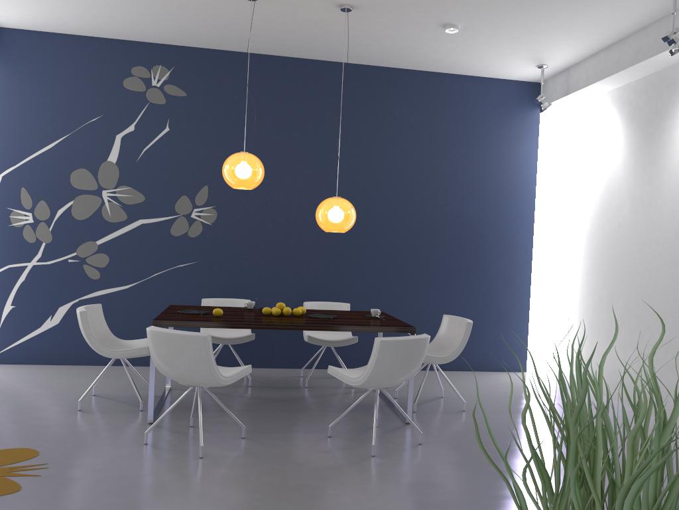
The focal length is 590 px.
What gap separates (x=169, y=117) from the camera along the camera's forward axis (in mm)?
6386

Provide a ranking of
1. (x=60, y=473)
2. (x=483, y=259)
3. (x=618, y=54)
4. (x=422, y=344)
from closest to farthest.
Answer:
(x=60, y=473)
(x=422, y=344)
(x=618, y=54)
(x=483, y=259)

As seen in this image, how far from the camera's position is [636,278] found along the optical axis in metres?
5.68

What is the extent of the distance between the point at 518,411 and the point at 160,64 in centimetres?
508

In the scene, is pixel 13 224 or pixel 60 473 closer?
pixel 60 473

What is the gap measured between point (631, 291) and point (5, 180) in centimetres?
645

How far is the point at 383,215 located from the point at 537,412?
2.72m

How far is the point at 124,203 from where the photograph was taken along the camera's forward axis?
6.33 metres

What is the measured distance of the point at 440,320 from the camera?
6942 millimetres

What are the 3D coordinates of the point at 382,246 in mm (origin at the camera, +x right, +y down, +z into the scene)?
(495, -104, 6805)

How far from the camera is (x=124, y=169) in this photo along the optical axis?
6.32 metres

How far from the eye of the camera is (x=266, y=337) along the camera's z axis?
21.7 feet

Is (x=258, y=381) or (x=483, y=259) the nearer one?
(x=258, y=381)

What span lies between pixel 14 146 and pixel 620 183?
247 inches

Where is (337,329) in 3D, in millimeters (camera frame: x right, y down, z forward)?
(-13, 586, 4619)

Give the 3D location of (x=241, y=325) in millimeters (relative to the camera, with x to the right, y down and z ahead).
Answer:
(-753, 540, 4496)

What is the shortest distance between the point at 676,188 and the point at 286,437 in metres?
3.99

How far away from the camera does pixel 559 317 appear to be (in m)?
7.02

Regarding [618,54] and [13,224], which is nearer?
[618,54]

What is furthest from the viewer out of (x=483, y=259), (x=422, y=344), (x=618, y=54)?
(x=483, y=259)

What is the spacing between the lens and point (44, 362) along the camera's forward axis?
6225mm

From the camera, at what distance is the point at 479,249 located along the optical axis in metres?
7.01

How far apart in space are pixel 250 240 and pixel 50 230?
6.89 ft
